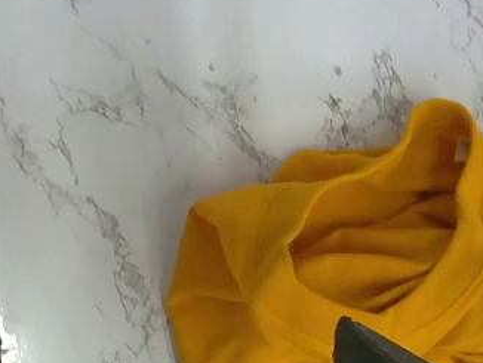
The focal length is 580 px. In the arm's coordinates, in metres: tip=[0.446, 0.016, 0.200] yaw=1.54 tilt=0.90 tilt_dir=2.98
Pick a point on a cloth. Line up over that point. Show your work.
Cloth: at (480, 251)
Going straight down, the gripper lands at: (114, 301)
Offset right in the picture ≈ 0.185 m
Offset up in the picture ≈ 0.028 m
Picture right, in the arm's axes = (cos(yaw), sin(yaw)) = (cos(1.54), sin(1.54)) = (0.031, 1.000)
Picture up, in the arm's axes = (-sin(yaw), cos(yaw)) = (-1.000, 0.031)
Move = offset right × picture right + offset up × picture up = 0.185 × (0.031, 1.000) + 0.028 × (-1.000, 0.031) = (-0.022, 0.186) m
Goal = tip + move = (0.446, 0.016) + (-0.022, 0.186) = (0.424, 0.202) m
Length of the move = √((-0.022)² + 0.186²) = 0.187 m
Lined up before the move (within 0.02 m)? 0.187 ≥ 0.02, so no
